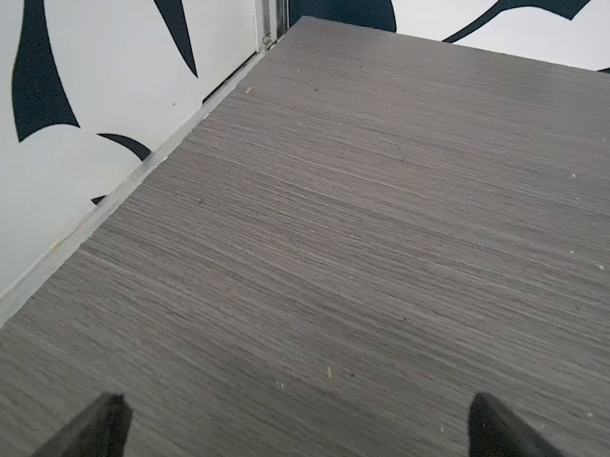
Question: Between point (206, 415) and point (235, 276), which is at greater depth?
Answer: point (235, 276)

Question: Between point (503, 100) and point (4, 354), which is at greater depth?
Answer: point (503, 100)

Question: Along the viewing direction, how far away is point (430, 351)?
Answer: ~17.6 cm

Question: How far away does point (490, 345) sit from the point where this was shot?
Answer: ~17.9 cm

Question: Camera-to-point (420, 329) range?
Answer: ~18.3 cm

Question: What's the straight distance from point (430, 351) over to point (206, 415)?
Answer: ~10.8 cm

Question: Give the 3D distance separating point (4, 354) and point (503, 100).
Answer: ~38.4 cm

